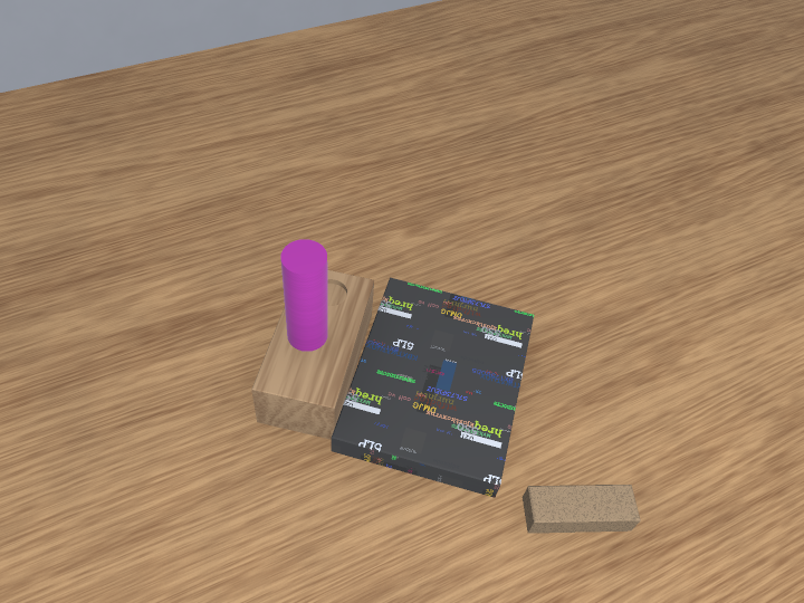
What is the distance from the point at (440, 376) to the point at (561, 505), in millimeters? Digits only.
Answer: 97
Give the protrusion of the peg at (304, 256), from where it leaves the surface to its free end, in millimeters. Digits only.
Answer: 67
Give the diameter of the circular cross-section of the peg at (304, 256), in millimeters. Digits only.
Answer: 23
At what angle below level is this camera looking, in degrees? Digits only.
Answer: 52
